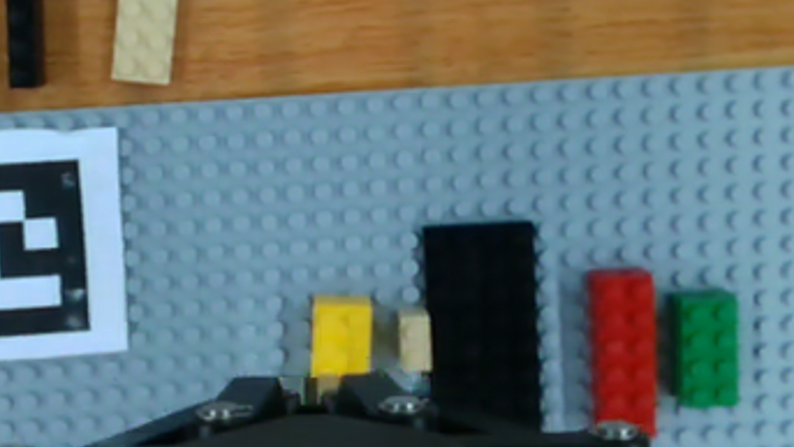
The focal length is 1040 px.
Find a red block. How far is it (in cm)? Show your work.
Location: (621, 290)
Edge pixels: (591, 352), (656, 352)
Size in pixels = 656 - 591 = 65 px
Physical size ≈ 1.8 cm
Distance = focal length × physical size / size in pixels = 1040 × 1.8 / 65 = 28.8 cm
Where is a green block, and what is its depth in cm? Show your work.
Location: (704, 309)
Edge pixels: (703, 292), (703, 406)
Size in pixels = 406 - 292 = 114 px
Physical size ≈ 3.3 cm
Distance = focal length × physical size / size in pixels = 1040 × 3.3 / 114 = 30.1 cm
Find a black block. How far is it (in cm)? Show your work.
Location: (478, 255)
Edge pixels: (431, 330), (535, 323)
Size in pixels = √((535 - 431)² + (330 - 323)²) = 104 px
Physical size ≈ 3.0 cm
Distance = focal length × physical size / size in pixels = 1040 × 3.0 / 104 = 30.0 cm
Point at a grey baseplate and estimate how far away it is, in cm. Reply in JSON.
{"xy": [734, 179], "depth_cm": 30.5}
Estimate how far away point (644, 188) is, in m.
0.305
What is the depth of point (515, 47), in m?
0.300
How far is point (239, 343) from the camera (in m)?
0.307
